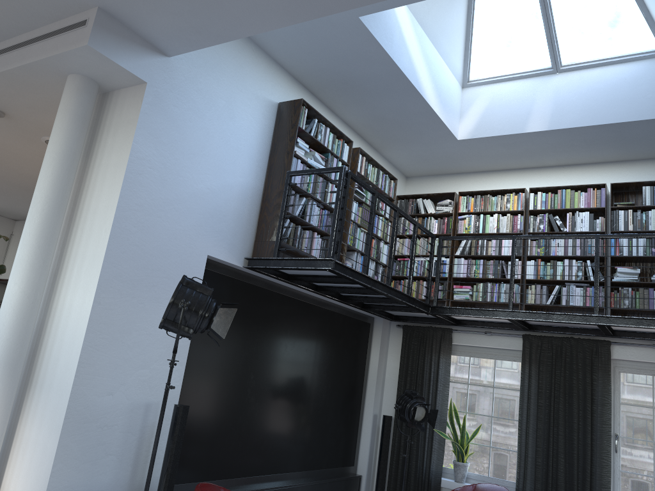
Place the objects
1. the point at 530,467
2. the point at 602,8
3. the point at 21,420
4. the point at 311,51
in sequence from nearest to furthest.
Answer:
1. the point at 21,420
2. the point at 311,51
3. the point at 602,8
4. the point at 530,467

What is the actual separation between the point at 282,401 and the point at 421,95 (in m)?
3.48

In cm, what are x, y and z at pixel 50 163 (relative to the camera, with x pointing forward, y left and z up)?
(414, 202, 43)

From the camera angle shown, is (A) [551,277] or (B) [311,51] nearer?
(B) [311,51]

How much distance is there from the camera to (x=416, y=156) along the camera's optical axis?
7482 mm

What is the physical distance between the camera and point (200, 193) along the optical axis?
475 cm

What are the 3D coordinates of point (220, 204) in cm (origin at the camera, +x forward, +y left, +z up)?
(496, 93, 16)

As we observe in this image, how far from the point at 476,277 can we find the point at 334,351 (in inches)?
77.8

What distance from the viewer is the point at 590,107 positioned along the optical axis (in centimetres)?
611

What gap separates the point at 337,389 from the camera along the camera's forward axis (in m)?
6.73

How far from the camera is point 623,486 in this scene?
5943 mm

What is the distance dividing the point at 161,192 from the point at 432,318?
13.9ft

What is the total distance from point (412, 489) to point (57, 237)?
5052 millimetres

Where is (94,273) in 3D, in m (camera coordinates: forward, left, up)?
(3.96, 1.63, -0.35)

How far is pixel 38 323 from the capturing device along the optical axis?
412 centimetres

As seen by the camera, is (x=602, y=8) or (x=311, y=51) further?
(x=602, y=8)

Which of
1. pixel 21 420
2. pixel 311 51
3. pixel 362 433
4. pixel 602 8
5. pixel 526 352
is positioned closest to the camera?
pixel 21 420

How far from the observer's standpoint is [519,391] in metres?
6.75

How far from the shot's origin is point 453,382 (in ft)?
23.5

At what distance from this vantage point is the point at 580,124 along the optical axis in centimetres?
611

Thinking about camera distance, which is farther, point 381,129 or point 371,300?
point 381,129

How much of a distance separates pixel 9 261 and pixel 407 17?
8.19 meters

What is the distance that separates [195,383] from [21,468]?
142 cm
